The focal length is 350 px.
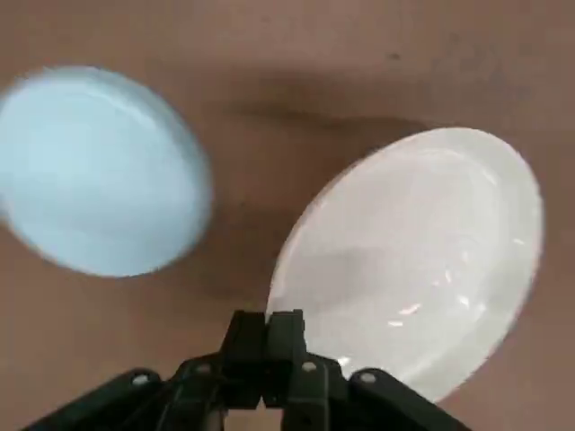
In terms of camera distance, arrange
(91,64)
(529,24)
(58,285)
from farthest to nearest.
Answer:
1. (58,285)
2. (91,64)
3. (529,24)

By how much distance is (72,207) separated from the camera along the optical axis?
0.908 feet

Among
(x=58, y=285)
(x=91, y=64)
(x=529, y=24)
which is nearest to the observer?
(x=529, y=24)

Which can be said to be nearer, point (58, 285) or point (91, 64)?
point (91, 64)

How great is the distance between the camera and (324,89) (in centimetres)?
25.1

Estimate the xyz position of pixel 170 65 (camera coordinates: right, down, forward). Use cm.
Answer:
(-8.6, -11.1, 24.8)

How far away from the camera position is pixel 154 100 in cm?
25.2

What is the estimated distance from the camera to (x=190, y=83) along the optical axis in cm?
25.2

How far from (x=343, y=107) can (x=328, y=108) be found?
0.011 metres

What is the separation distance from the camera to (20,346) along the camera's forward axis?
1.259 feet

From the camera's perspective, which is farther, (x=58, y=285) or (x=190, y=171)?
(x=58, y=285)

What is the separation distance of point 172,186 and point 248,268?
0.345 ft

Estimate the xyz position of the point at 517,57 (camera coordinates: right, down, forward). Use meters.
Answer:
(0.157, -0.111, 0.237)

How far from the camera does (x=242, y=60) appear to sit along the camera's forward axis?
0.803 feet

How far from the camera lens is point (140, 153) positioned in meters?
0.254

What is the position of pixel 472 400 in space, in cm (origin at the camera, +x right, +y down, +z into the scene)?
(21.1, 21.1, 40.0)

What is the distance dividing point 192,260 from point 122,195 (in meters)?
0.088

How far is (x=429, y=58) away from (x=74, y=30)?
24.8 centimetres

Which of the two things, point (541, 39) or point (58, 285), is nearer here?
point (541, 39)

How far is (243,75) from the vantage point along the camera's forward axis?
9.81 inches

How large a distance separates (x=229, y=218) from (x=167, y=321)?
0.141m

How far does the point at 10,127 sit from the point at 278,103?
19.6 cm

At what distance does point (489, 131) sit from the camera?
260 mm
